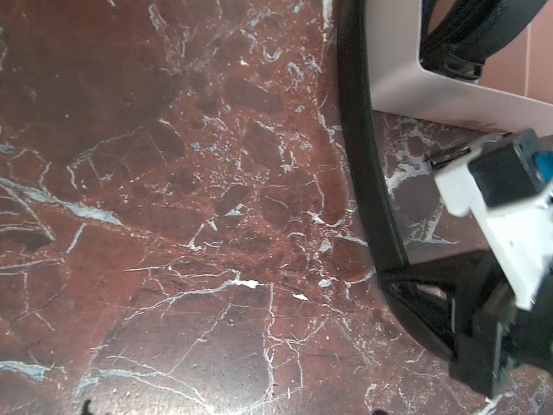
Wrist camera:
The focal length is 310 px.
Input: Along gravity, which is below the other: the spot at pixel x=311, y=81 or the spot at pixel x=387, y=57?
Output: The spot at pixel x=311, y=81.
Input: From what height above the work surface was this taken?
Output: 23.3 cm.
